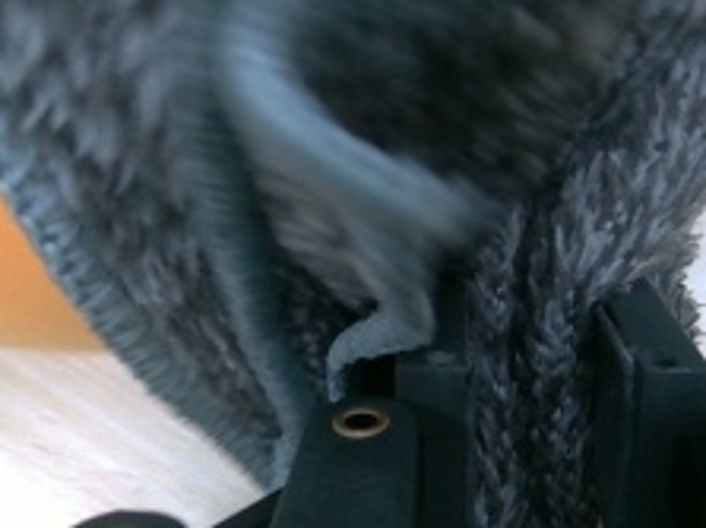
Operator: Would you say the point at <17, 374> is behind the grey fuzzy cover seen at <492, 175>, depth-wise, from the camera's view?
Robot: yes
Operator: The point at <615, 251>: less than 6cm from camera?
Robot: no
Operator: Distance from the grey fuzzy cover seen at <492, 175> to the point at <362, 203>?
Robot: 16mm
